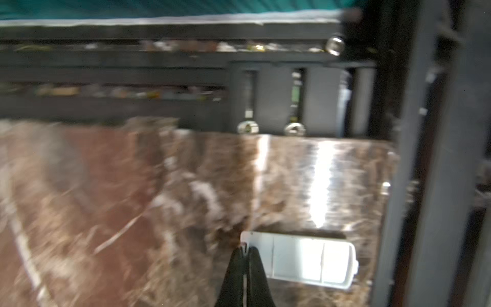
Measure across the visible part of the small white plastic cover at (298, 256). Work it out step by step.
True size ≈ 2.3 cm
Endpoints: (295, 281), (301, 236)
Size in the image = sqrt((301 - 295)^2 + (281 - 236)^2) = 45 px
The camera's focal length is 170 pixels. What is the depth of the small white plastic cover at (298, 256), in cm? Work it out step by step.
Depth = focal length * true size / size in the image = 170 * 2.3 / 45 = 8.7 cm
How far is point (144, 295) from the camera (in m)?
0.113
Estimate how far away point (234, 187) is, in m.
0.098
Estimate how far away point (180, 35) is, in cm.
13.7
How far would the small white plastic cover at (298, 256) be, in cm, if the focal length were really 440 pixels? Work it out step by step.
Depth = focal length * true size / size in the image = 440 * 2.3 / 45 = 22.5 cm
